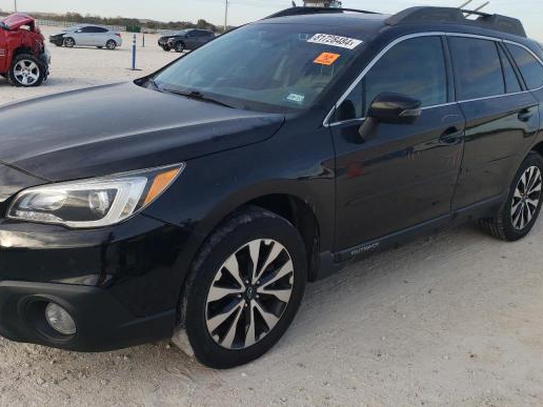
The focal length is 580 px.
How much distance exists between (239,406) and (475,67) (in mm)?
2960

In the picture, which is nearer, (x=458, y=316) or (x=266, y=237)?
(x=266, y=237)

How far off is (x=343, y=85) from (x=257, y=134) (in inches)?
27.1

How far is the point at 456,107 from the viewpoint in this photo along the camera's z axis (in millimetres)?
3983

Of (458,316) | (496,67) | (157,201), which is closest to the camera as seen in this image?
(157,201)

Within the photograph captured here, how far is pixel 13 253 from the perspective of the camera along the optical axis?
92.7 inches

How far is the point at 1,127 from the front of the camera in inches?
116

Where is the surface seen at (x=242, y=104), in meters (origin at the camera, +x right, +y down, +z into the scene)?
(-0.16, -0.56, 3.28)

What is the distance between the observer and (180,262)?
2530 millimetres

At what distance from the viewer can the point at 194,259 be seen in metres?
2.62

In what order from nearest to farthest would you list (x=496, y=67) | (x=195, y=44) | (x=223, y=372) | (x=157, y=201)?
(x=157, y=201) < (x=223, y=372) < (x=496, y=67) < (x=195, y=44)

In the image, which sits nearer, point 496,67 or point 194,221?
point 194,221

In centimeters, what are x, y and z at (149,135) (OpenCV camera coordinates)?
(-57, -32, 272)

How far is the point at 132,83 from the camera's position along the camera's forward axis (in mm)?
4045

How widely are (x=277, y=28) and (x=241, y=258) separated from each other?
1.89 m

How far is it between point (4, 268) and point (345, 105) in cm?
193

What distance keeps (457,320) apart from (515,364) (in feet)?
1.56

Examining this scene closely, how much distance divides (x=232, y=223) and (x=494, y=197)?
2707 mm

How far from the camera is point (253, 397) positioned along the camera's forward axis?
109 inches

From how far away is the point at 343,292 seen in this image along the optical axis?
3911mm

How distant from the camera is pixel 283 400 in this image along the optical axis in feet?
9.08

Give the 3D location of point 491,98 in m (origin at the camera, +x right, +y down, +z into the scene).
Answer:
(1.63, -0.78, 4.35)

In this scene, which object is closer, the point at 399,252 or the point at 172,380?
the point at 172,380
